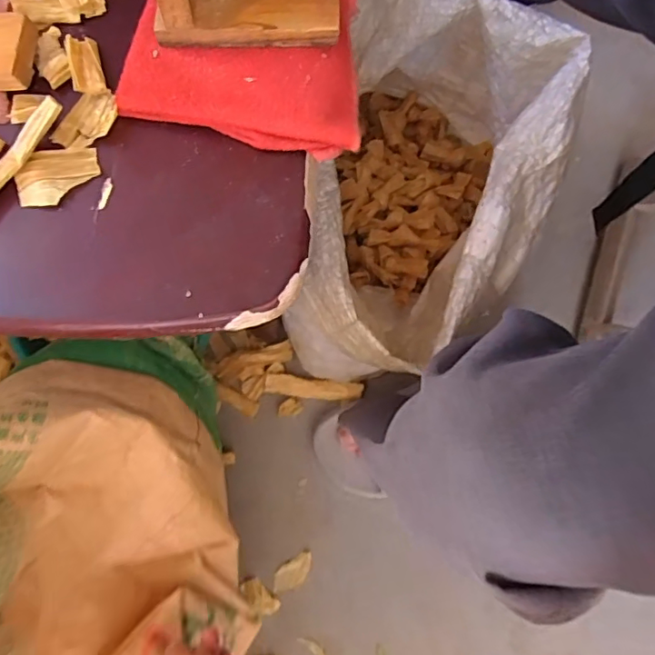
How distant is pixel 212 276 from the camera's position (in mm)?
294

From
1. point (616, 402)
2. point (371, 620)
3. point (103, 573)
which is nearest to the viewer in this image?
point (616, 402)

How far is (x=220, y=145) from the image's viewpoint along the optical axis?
0.31m

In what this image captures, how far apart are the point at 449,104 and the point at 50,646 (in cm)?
69.4

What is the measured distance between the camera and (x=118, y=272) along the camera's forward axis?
29.0cm

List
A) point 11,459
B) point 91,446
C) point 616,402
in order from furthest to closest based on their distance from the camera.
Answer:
point 91,446, point 11,459, point 616,402

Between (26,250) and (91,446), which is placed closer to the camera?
(26,250)

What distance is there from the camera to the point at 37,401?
446 millimetres

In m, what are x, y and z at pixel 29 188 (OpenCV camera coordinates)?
(-0.173, -0.080, 0.290)

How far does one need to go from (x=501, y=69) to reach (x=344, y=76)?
0.24m

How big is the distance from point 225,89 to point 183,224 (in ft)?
0.28

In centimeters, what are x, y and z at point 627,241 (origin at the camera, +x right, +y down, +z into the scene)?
(37.9, -12.0, 75.1)

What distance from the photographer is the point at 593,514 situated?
275 millimetres

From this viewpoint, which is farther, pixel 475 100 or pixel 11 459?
pixel 475 100

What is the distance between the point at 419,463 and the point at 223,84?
0.23 metres

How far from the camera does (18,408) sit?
0.44 metres

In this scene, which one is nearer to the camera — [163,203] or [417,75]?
[163,203]

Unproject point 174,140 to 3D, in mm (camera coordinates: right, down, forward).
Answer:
(-92, -113, 307)

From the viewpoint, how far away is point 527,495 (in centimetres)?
27.4

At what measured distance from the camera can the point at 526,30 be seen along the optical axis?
1.498ft

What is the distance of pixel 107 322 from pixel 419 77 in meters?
0.46

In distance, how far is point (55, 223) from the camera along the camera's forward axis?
0.971 feet

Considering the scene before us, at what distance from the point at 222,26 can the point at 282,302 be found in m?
0.17
